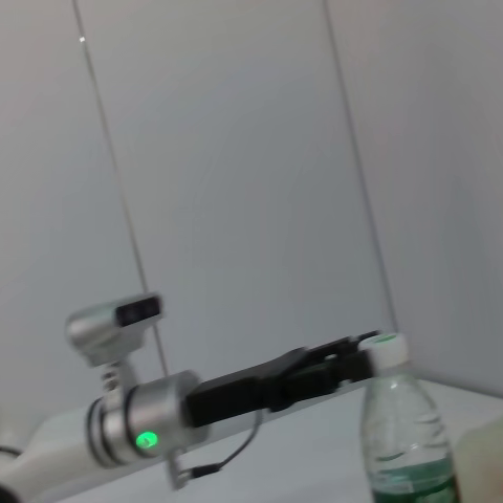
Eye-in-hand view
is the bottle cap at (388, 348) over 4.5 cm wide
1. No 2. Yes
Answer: 1
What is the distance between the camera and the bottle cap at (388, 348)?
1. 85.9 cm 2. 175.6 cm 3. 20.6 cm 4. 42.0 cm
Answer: 4
